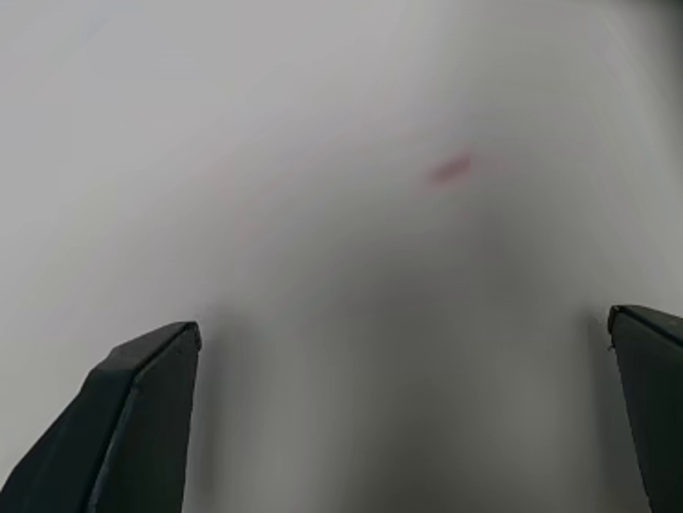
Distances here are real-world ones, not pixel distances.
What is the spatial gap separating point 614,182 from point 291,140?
66mm

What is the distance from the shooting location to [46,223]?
0.531 feet

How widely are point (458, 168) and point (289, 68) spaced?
0.144 ft

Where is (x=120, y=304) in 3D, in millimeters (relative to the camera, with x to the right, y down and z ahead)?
(-47, 10, 153)

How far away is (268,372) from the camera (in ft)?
0.471

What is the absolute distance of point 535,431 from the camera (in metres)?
0.132

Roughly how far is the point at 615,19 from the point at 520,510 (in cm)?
10.1

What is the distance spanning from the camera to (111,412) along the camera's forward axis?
0.301ft

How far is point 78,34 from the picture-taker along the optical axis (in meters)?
0.175

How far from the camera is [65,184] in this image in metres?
0.164

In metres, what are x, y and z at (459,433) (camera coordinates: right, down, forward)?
(0.022, 0.033, 0.134)

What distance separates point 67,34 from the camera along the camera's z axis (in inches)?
6.92

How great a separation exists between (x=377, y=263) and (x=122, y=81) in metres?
0.074

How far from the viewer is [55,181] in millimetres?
165

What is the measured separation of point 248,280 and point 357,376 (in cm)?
3.0

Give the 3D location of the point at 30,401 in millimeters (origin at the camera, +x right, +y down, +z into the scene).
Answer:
(-65, 30, 150)

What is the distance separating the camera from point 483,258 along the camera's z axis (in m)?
0.143

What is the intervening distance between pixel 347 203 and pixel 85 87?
6.9 cm
